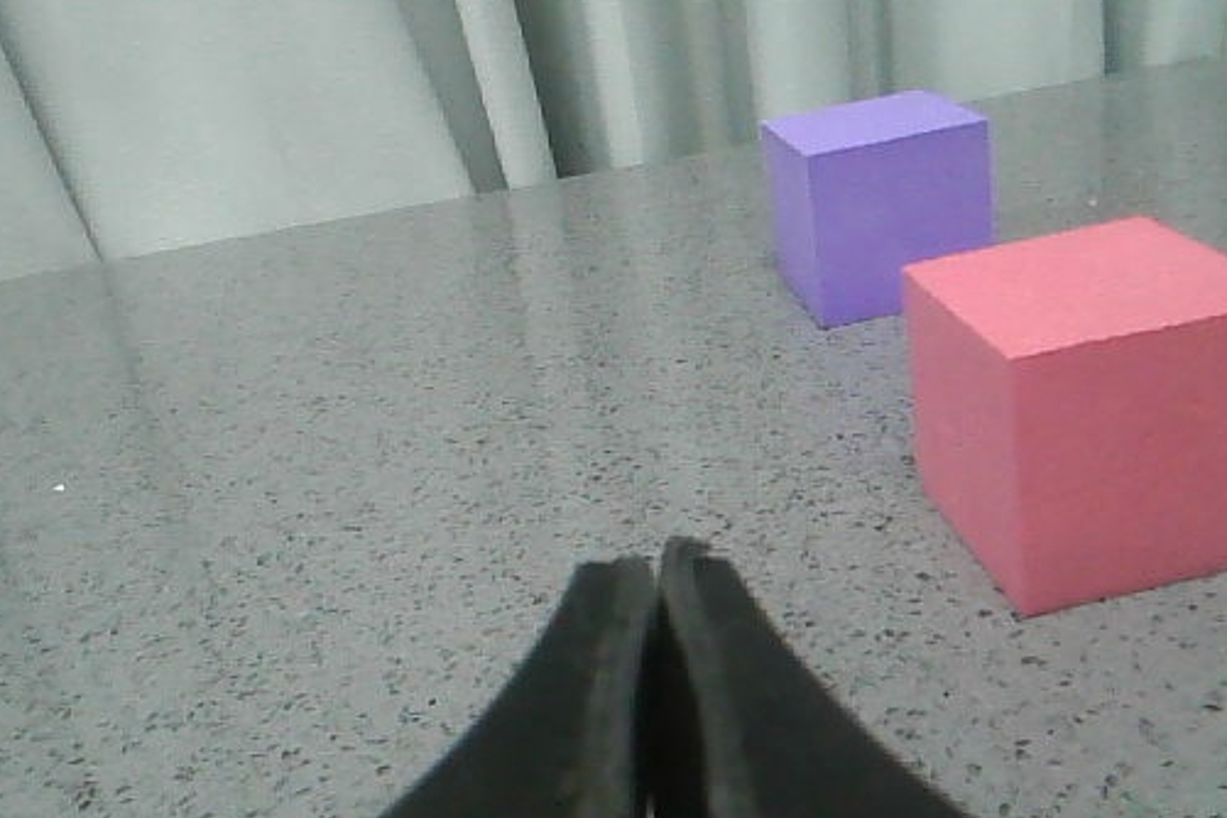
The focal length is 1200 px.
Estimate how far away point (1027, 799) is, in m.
0.202
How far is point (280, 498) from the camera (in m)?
0.348
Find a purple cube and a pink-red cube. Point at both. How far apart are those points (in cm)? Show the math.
Purple cube: at (880, 182), depth ≈ 38.1 cm
Pink-red cube: at (1108, 371), depth ≈ 22.6 cm
Difference in the image plane ≈ 6.0 cm
Depth difference = 38.1 - 22.6 = 15.5 cm
Total distance = √(difference in the image plane² + depth difference²) = √(6.0² + 15.5²) = 16.6 cm
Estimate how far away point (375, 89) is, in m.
0.614
